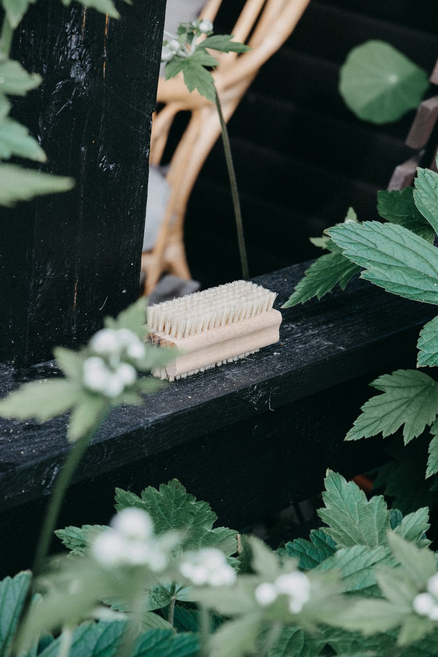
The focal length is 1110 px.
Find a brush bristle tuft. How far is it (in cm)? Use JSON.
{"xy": [210, 309], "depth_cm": 66.6}
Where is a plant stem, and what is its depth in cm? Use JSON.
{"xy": [233, 190], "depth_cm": 87.3}
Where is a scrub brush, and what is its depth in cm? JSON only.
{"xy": [214, 326], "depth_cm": 66.7}
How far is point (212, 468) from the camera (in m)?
0.714
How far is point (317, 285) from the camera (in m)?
0.731
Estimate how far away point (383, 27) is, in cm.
128.5
